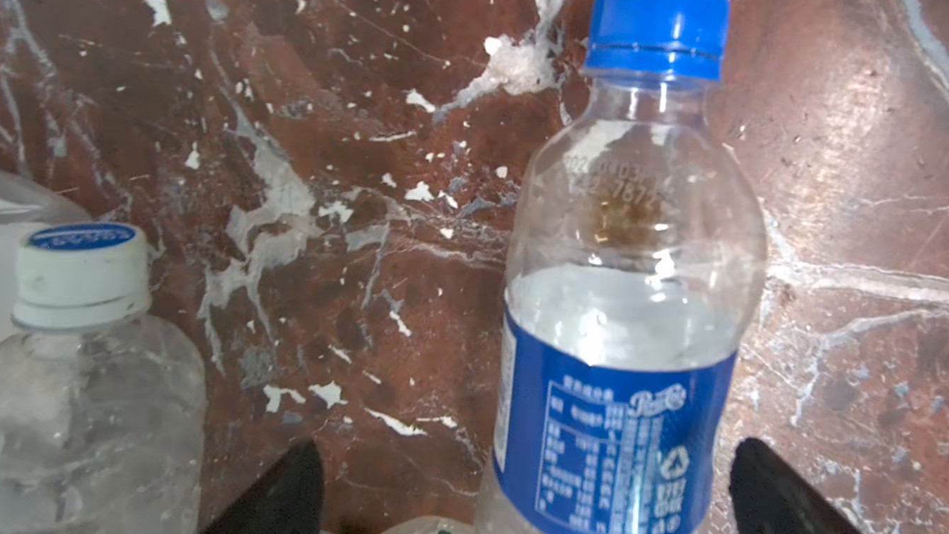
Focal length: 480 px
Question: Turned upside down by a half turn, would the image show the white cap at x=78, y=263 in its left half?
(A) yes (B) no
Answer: B

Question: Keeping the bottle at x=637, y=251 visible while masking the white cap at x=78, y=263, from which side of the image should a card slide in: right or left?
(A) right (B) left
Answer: B

